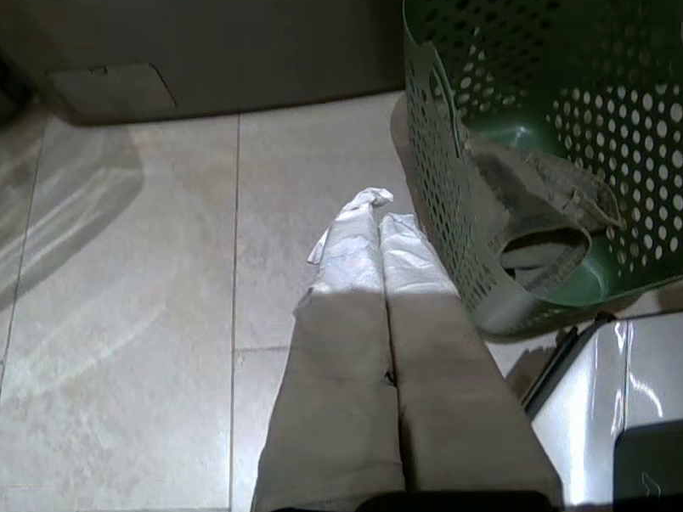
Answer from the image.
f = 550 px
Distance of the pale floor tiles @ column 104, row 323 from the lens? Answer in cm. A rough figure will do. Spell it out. Seventy-eight centimetres
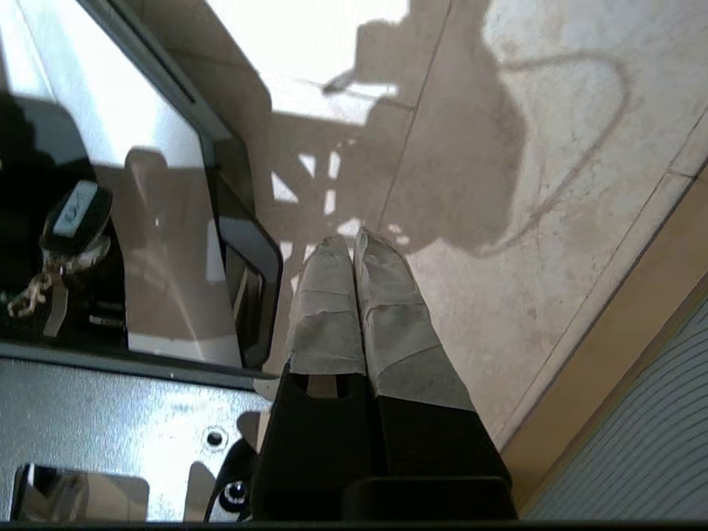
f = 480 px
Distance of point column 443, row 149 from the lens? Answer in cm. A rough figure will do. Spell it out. Sixty-two centimetres
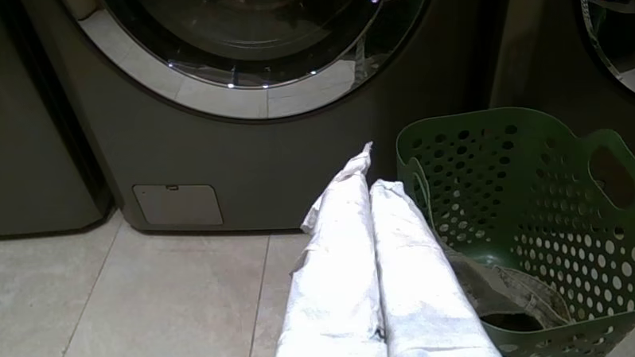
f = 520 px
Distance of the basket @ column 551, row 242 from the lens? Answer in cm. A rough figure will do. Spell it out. Eighty-four centimetres
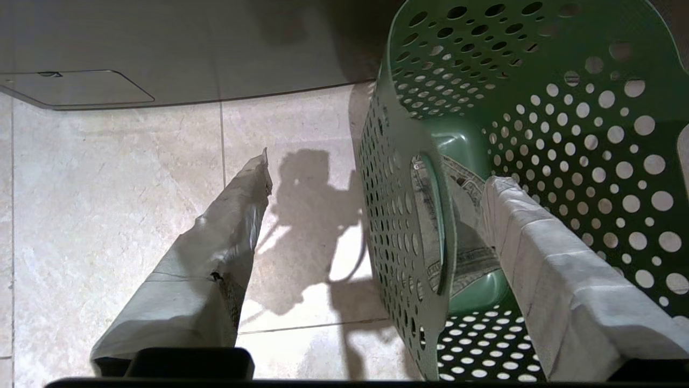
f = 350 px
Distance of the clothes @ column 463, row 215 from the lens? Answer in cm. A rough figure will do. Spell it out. Forty-eight centimetres
